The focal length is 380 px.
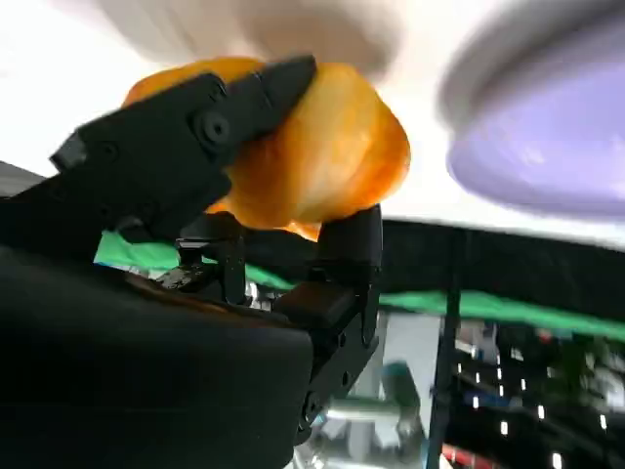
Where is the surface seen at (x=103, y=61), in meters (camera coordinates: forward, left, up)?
(0.188, 0.104, 0.088)

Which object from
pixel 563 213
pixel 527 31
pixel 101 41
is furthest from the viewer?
pixel 563 213

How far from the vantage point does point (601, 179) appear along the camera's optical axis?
0.207 metres

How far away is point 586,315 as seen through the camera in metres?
0.723

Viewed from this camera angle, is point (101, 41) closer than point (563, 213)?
Yes

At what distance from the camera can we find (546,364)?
3.477 meters

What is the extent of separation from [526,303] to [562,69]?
73.4 cm

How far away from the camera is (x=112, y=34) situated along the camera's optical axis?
0.164 meters

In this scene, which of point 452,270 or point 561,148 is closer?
point 561,148

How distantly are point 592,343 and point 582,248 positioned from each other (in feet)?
11.393

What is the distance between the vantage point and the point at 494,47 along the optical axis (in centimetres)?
13.0

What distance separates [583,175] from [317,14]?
0.171 m

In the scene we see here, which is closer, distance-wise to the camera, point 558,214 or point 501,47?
point 501,47

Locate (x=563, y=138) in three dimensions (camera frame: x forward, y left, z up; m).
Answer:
(0.175, -0.116, 0.046)

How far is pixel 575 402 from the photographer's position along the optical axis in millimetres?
3396

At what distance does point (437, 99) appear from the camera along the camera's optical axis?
0.554 ft

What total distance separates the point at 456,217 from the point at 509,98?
0.289m

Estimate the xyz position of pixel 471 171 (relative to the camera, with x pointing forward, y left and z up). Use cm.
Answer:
(19.8, -8.2, 3.5)

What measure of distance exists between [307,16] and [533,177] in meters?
0.159

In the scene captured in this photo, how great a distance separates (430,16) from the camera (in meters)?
0.121

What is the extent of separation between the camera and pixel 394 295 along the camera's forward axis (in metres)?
0.769

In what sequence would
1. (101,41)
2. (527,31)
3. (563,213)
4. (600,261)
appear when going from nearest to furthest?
(527,31) → (101,41) → (563,213) → (600,261)

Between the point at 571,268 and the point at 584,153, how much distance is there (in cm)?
65.3
